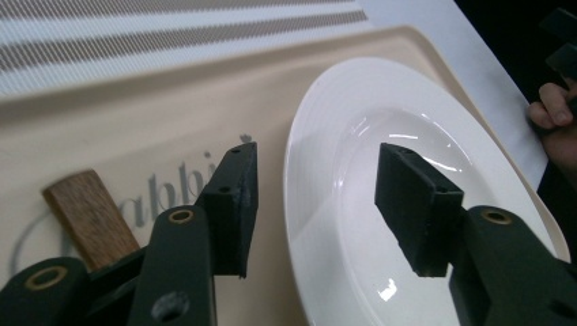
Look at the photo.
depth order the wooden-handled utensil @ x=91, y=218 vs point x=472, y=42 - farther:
point x=472, y=42
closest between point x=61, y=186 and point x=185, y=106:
point x=61, y=186
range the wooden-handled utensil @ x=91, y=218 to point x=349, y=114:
126 mm
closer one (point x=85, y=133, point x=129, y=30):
point x=85, y=133
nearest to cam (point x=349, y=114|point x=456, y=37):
point x=349, y=114
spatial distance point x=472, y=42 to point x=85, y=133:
485 mm
